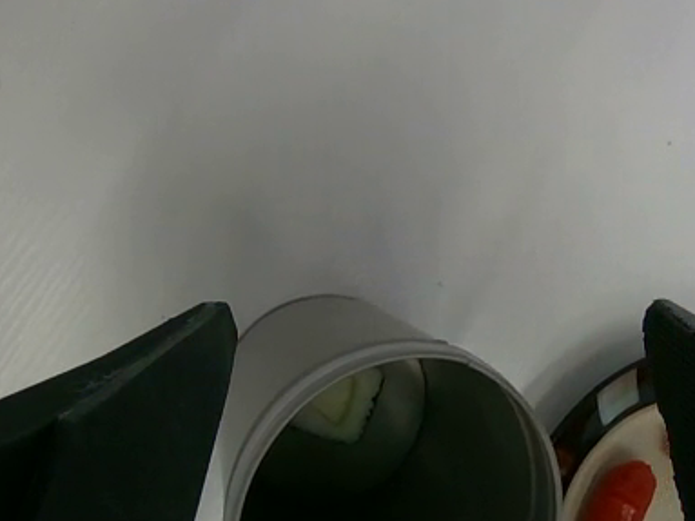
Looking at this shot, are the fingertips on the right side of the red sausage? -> Nope
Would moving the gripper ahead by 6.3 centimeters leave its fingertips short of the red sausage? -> Nope
